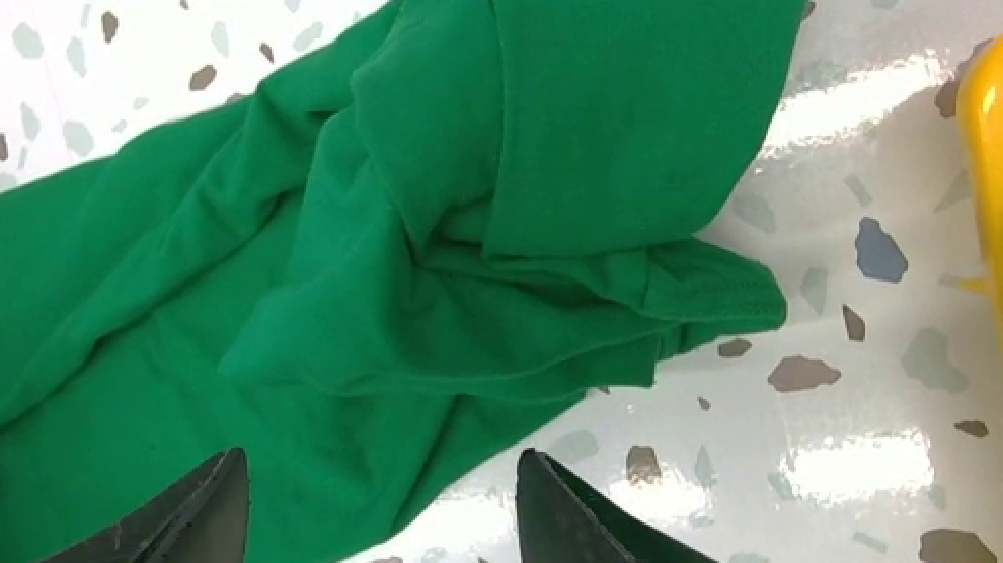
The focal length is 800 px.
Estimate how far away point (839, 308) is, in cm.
25.4
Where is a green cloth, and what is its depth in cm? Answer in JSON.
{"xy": [355, 272], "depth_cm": 19.7}
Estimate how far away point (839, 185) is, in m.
0.248
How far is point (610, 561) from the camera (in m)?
0.092
